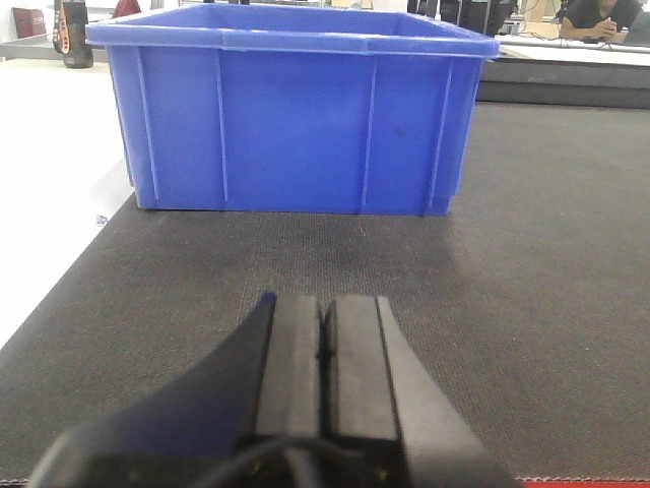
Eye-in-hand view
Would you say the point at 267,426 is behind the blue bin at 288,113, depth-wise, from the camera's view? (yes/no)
No.
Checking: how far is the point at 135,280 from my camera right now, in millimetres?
387 millimetres.
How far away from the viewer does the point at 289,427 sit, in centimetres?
7.1 centimetres.
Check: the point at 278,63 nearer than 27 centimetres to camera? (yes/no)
No.
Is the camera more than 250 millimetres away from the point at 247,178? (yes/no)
Yes.
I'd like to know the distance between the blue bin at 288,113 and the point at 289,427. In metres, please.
0.402 metres.
